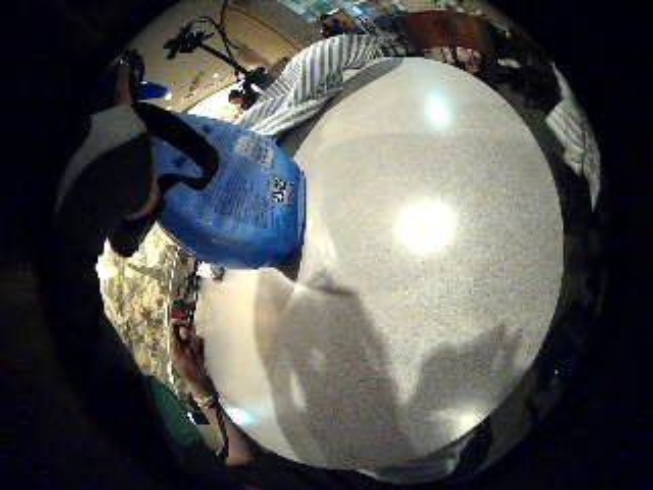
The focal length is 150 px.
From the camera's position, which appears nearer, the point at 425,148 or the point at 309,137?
the point at 425,148

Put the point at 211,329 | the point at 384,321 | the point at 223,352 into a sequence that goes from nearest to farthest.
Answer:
1. the point at 384,321
2. the point at 223,352
3. the point at 211,329

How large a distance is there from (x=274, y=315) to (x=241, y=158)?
123 millimetres

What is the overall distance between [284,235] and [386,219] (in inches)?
2.67

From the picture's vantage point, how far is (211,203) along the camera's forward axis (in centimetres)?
7.1

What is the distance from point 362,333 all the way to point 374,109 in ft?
0.572

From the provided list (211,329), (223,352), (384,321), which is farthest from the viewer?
(211,329)

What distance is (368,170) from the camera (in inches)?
3.81

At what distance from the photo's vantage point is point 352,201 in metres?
0.098

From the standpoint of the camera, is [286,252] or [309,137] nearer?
[286,252]

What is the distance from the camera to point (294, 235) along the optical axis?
112 millimetres

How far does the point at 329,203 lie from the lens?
11.1cm

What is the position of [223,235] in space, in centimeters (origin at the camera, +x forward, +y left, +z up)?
(7.5, 6.0, 0.0)

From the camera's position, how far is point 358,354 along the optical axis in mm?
63

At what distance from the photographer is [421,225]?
6.5cm

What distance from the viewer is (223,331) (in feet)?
0.589

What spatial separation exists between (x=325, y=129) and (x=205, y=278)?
1.537 ft

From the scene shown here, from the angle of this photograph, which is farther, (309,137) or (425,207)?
(309,137)

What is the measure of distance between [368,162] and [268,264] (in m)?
0.101

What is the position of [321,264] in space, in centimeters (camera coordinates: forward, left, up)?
(9.7, 0.6, -1.8)

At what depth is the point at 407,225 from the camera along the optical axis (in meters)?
0.070

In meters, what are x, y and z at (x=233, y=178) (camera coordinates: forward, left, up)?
(0.086, 0.064, 0.037)

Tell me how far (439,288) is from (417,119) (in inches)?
4.26
